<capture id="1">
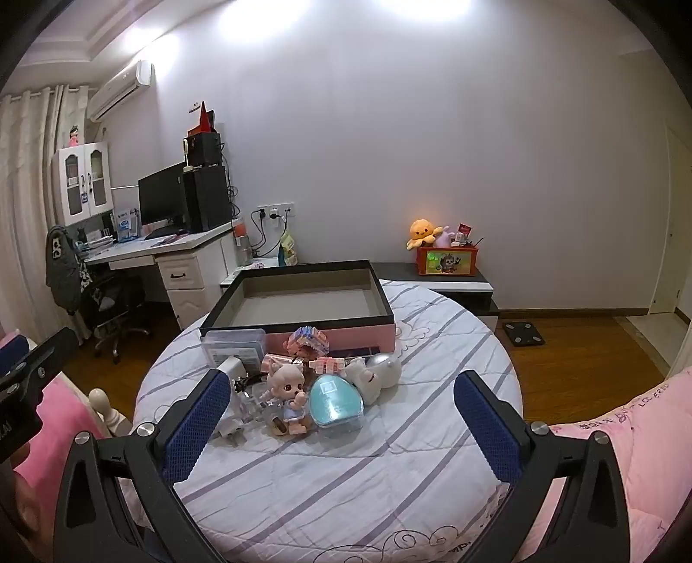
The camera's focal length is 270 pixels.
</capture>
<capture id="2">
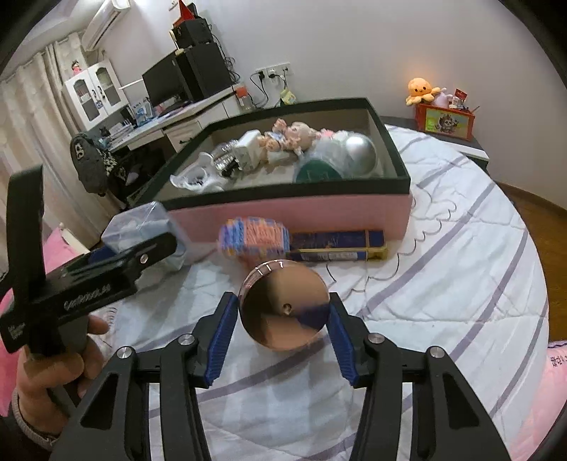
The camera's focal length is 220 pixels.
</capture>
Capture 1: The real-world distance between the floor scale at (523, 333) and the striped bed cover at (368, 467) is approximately 67.5 inches.
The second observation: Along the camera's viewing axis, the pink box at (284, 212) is 6.6 inches out.
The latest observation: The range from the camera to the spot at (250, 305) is 4.0 inches.
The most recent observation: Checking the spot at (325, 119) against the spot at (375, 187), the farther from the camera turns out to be the spot at (325, 119).
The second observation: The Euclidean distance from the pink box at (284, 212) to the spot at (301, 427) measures 6.0 inches.
